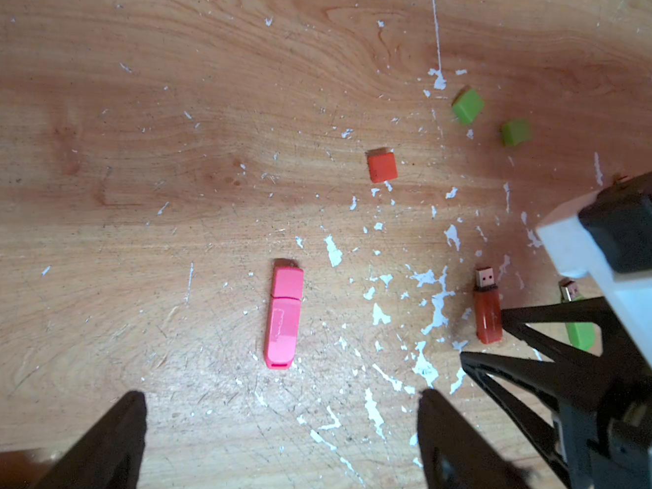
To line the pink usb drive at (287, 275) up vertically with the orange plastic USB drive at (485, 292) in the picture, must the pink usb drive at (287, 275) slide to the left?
no
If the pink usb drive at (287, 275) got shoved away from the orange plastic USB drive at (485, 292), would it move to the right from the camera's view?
no
